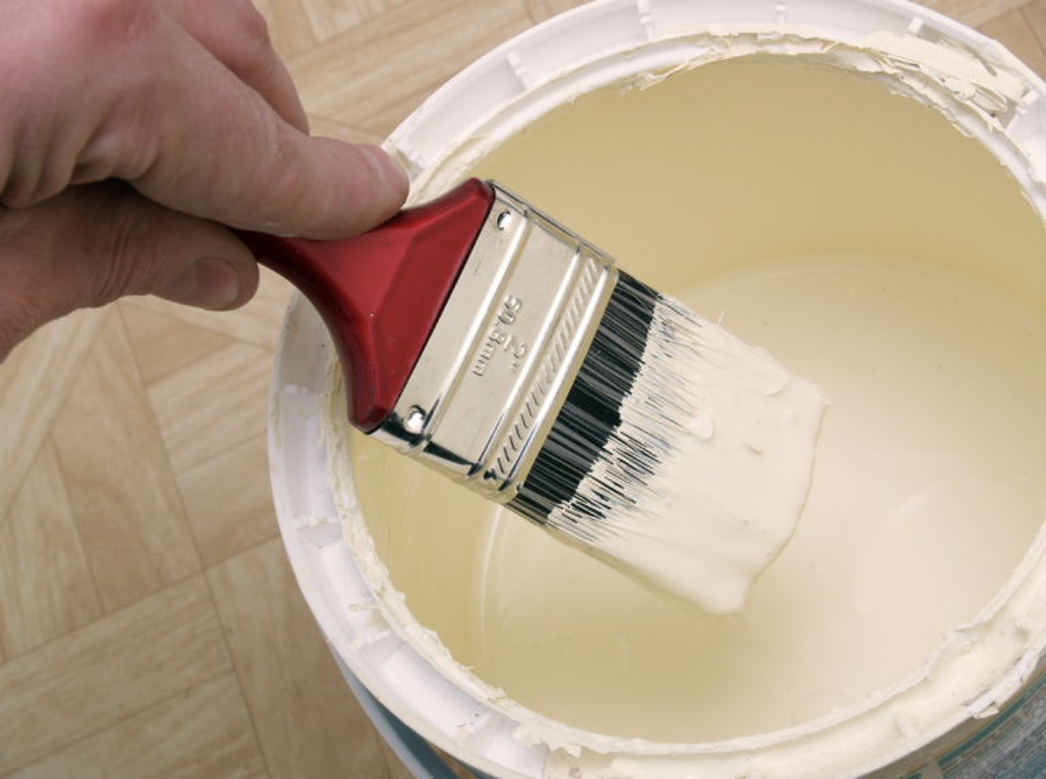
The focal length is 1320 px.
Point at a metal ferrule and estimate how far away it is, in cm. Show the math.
Location: (503, 350)
Edge pixels: (448, 475), (557, 225)
Apparent size = sqrt((557 - 448)^2 + (475 - 225)^2) = 273 px
Actual size ≈ 5.1 cm
Distance from the camera = focal length * actual size / apparent size = 1320 * 5.1 / 273 = 24.7 cm
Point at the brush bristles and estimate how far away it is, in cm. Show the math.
Location: (593, 417)
Edge pixels: (560, 529), (642, 283)
Apparent size = sqrt((642 - 560)^2 + (529 - 283)^2) = 259 px
Actual size ≈ 5.1 cm
Distance from the camera = focal length * actual size / apparent size = 1320 * 5.1 / 259 = 26.0 cm
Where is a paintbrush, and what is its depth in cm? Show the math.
Location: (564, 391)
Edge pixels: (241, 232), (793, 526)
Apparent size = sqrt((793 - 241)^2 + (526 - 232)^2) = 625 px
Actual size ≈ 12.1 cm
Distance from the camera = focal length * actual size / apparent size = 1320 * 12.1 / 625 = 25.6 cm
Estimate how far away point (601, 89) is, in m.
0.278
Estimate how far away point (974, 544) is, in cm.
31.4
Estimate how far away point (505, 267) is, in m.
0.246
